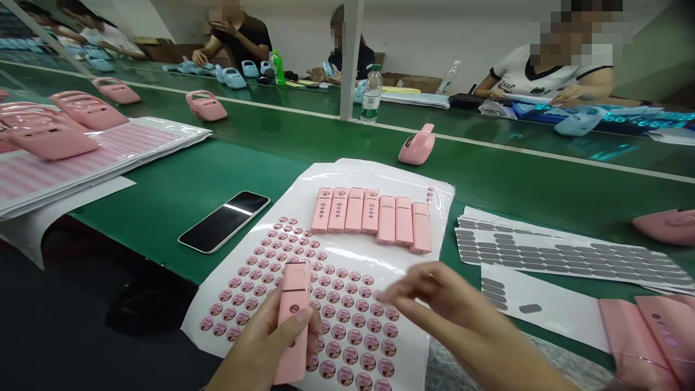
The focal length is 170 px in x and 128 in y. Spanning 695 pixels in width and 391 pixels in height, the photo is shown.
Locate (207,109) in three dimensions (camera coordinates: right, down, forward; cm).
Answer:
(-49.1, -43.3, 61.6)

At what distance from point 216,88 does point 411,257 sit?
6.224 ft

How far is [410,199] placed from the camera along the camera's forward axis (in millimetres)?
336

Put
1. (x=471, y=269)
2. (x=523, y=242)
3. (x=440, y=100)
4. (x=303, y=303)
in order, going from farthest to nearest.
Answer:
(x=440, y=100)
(x=523, y=242)
(x=471, y=269)
(x=303, y=303)

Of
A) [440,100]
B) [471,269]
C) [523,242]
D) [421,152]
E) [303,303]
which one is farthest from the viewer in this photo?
[440,100]

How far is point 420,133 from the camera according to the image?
0.413 meters

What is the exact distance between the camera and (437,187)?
0.394 meters

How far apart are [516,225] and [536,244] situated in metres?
0.048

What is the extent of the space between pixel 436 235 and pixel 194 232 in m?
0.443

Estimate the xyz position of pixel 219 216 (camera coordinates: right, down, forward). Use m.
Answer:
(-0.243, 0.048, 0.334)

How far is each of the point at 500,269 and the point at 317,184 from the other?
1.252ft

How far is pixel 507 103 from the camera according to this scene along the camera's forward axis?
0.929 m

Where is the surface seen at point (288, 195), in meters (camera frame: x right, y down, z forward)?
(-0.112, -0.008, 0.358)

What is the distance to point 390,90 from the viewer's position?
958 millimetres

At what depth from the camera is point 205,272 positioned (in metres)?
0.263

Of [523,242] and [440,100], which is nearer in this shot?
[523,242]

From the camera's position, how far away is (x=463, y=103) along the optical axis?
33.92 inches

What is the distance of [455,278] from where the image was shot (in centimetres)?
13.8

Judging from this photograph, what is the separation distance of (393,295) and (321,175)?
1.047 ft

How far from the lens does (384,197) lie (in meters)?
0.335

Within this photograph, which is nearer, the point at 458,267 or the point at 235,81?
the point at 458,267

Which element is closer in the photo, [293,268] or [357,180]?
[293,268]

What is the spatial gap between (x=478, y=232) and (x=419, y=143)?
0.946 feet
